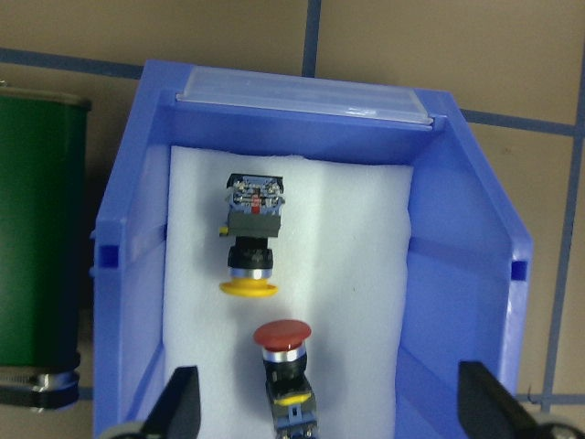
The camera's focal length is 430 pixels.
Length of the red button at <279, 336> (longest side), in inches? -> 1.4 inches.
